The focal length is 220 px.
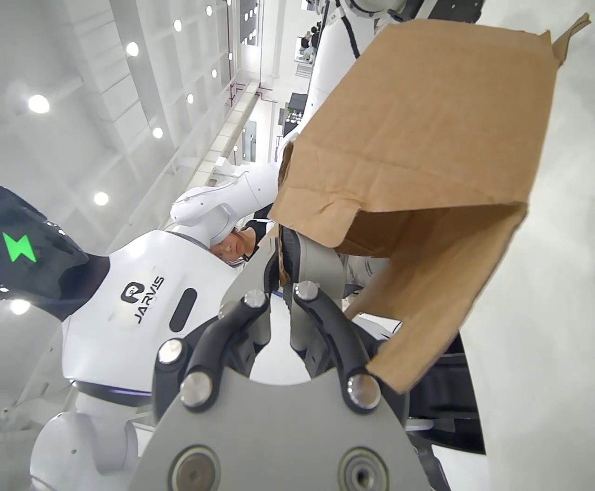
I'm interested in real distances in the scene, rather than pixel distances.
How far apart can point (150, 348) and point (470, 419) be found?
809 mm

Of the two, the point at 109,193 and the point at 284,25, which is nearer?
the point at 109,193

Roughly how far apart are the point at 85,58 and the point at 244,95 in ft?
13.665

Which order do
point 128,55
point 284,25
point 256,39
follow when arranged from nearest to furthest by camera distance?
point 128,55, point 284,25, point 256,39

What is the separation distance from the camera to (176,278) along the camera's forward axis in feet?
1.207

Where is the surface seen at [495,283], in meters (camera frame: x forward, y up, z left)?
(0.288, -0.067, -0.295)

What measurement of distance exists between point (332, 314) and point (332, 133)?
68 mm

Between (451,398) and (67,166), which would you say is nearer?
(451,398)

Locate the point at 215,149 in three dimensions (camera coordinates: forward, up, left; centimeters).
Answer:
(605.2, 235.5, 194.6)

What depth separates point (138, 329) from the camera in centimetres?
31.6

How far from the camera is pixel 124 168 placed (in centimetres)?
402.6

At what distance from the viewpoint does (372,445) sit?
0.049m

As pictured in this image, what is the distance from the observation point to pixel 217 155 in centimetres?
599.2

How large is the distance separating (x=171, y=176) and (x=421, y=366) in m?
5.751

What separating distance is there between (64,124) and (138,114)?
4.012 ft

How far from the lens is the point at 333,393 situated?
58 millimetres

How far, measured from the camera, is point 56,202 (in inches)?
123.92

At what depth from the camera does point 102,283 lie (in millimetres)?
361

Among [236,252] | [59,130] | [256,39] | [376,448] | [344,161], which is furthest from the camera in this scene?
[256,39]

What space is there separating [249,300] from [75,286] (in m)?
0.491

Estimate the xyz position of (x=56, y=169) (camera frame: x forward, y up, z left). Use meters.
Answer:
(3.057, 0.973, 3.332)

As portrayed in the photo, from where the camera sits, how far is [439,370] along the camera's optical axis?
0.645 metres

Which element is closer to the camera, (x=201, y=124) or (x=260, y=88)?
(x=201, y=124)
